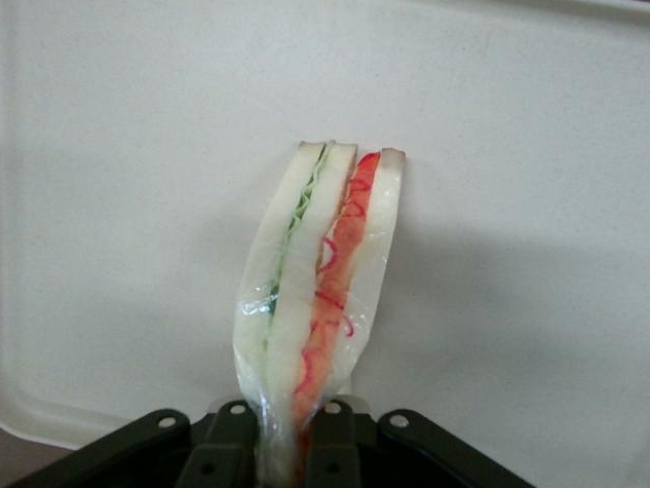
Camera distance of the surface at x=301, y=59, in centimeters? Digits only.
17.9
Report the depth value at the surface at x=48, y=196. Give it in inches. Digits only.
8.1
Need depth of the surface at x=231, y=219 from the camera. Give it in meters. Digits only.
0.198
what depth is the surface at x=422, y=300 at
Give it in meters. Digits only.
0.197
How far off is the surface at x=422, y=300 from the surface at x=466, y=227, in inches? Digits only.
1.6
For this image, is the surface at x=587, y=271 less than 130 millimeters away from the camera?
no
